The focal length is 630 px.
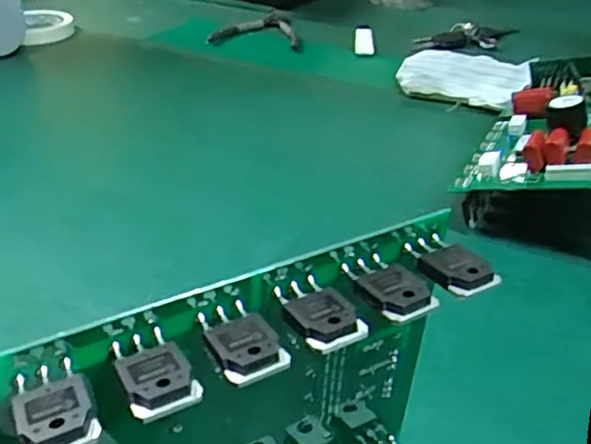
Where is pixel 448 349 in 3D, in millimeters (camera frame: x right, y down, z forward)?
(80, 66, 326)

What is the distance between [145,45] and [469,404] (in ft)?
1.862

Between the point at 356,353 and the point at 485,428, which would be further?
the point at 485,428

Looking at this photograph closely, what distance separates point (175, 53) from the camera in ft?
2.313

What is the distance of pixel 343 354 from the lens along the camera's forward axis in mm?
214

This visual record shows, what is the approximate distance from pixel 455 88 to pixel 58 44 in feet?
1.555

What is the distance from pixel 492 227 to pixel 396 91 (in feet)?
0.811

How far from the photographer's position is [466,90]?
1.972ft

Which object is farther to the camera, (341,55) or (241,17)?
(241,17)

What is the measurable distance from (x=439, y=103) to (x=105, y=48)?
1.300 ft

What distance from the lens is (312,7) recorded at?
915mm

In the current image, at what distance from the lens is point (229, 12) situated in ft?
2.862

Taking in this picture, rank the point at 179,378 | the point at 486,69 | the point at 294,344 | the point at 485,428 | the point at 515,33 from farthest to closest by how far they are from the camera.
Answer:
the point at 515,33, the point at 486,69, the point at 485,428, the point at 294,344, the point at 179,378

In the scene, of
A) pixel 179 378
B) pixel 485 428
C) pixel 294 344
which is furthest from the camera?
pixel 485 428

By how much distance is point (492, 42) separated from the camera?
2.535 feet

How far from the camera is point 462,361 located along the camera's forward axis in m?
0.324

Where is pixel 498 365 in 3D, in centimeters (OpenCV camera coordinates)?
(10.5, 7.4, 32.2)

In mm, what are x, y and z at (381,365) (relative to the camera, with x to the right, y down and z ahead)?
(31, 52, 229)

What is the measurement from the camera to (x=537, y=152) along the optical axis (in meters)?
0.393

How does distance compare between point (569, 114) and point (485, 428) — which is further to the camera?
point (569, 114)

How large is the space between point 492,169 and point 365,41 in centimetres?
48.5

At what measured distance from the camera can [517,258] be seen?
0.393m

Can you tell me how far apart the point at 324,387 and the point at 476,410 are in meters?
0.115
